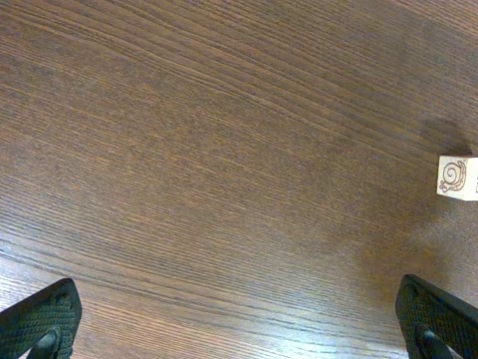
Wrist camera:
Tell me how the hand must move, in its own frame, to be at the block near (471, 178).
161 mm right, then 25 mm down, then 131 mm forward.
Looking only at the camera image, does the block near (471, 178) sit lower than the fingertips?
Nope.
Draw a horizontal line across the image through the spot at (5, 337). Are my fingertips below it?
Nope.
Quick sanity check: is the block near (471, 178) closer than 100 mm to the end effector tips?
Nope.
